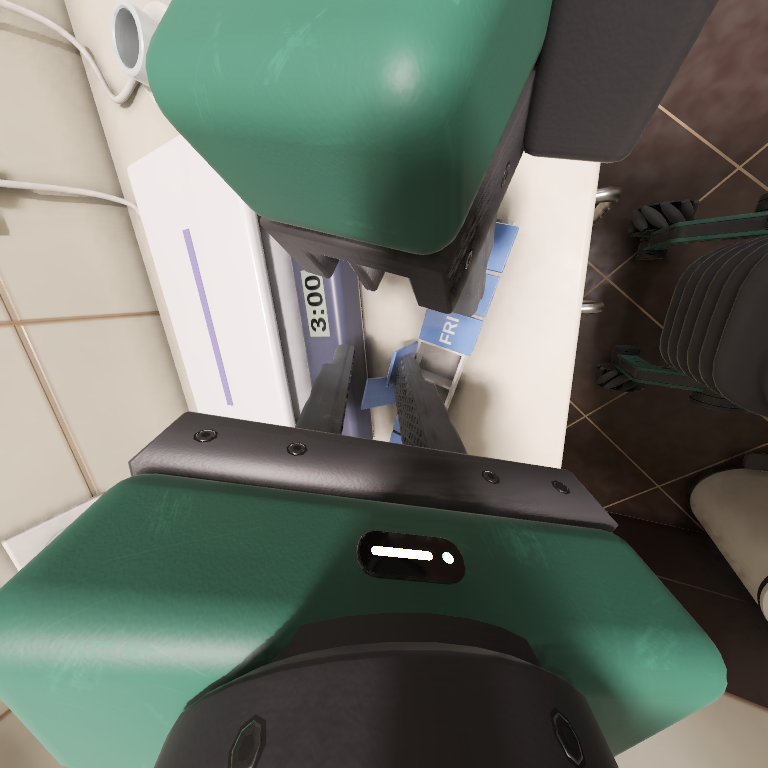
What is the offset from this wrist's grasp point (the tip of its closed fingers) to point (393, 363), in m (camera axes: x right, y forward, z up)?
(0.012, -0.008, 0.002)

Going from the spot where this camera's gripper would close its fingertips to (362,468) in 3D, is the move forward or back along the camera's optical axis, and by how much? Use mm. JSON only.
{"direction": "back", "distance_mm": 119}

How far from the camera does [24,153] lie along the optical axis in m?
0.284

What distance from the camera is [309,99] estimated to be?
0.030 meters

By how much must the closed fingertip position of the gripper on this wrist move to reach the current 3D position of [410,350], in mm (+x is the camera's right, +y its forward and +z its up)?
(25, 11, 13)

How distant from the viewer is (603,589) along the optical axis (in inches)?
1.99

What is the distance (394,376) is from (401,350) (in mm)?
19

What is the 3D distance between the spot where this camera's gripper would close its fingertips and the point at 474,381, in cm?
8.4

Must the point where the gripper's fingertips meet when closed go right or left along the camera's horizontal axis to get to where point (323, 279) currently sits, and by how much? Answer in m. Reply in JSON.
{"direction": "left", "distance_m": 0.039}

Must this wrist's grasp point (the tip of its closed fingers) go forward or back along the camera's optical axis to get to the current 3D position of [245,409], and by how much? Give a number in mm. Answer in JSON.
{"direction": "forward", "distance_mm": 53}

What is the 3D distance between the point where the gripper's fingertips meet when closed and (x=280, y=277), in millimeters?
105

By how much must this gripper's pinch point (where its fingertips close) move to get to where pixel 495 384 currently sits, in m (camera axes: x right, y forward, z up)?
(0.091, 0.025, -0.011)

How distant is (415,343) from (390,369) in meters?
0.036

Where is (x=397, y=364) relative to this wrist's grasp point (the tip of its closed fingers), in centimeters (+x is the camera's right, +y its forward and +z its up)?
(1.5, -0.2, 0.2)

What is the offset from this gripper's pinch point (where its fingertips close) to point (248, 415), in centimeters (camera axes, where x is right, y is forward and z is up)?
(-11.1, 5.4, -3.8)

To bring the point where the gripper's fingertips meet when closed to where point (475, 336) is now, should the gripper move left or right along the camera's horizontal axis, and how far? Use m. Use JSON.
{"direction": "right", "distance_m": 0.068}

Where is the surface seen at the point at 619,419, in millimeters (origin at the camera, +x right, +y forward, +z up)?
(768, 905, -116)

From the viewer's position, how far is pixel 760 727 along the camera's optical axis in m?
0.504

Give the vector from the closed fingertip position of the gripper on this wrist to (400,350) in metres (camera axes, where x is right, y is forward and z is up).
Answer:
(0.017, -0.006, 0.011)
